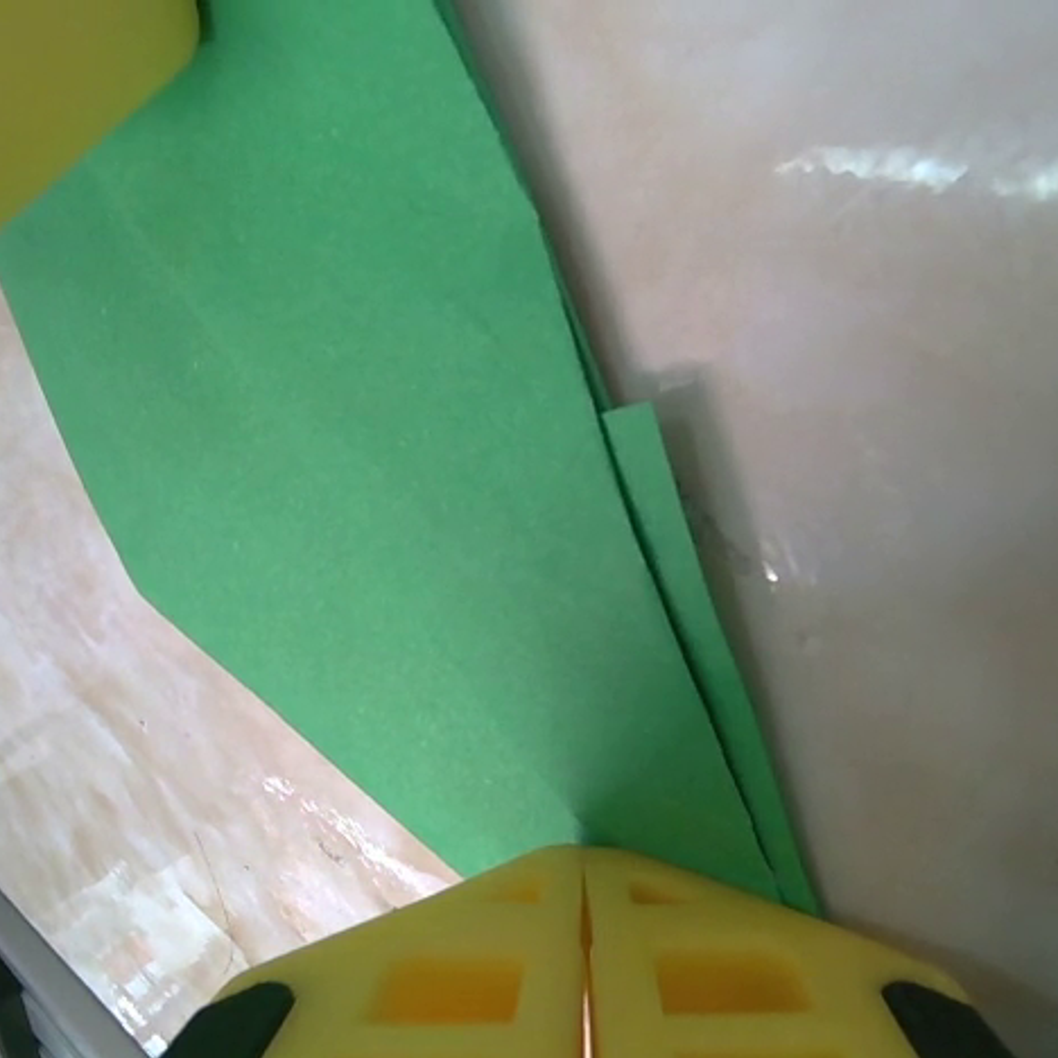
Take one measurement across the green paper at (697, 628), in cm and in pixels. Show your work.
True size ≈ 4.3 cm
Edge pixels: (623, 407), (791, 904)
Apparent size = √((791 − 623)² + (904 − 407)²) = 525 px
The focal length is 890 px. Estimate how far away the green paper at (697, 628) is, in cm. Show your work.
Depth = focal length × true size / apparent size = 890 × 4.3 / 525 = 7.3 cm
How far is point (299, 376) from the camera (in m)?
0.09
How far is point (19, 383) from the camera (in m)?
0.14
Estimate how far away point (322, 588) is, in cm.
10.1
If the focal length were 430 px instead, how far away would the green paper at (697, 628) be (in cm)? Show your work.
Depth = focal length × true size / apparent size = 430 × 4.3 / 525 = 3.5 cm
